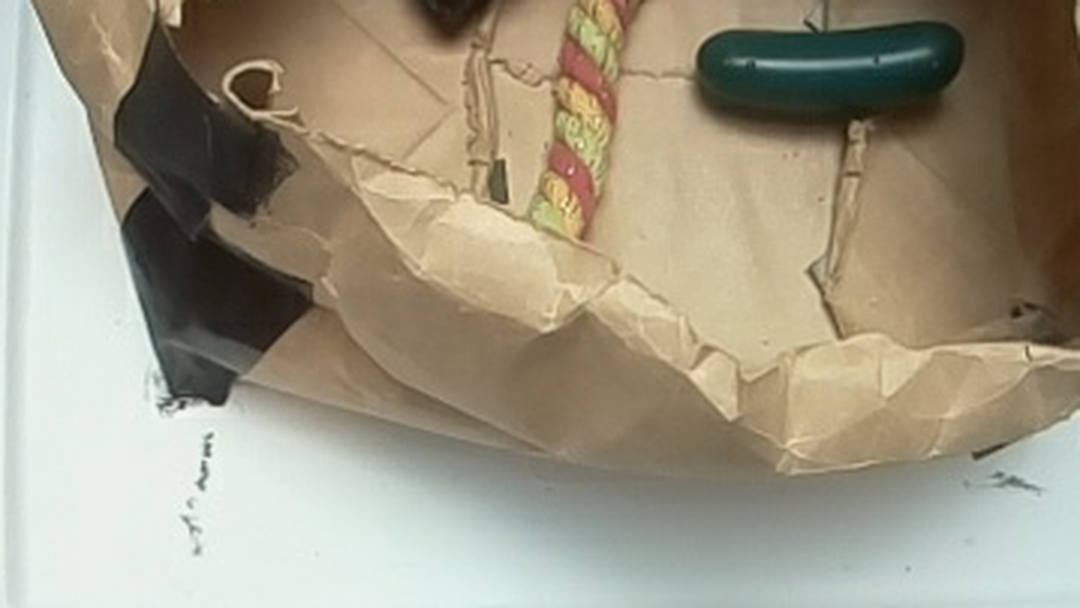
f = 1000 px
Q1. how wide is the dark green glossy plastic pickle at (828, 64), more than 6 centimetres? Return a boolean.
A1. False

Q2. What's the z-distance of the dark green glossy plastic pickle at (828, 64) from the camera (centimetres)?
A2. 28 centimetres

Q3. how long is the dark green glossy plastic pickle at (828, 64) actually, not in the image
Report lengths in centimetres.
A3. 8 centimetres

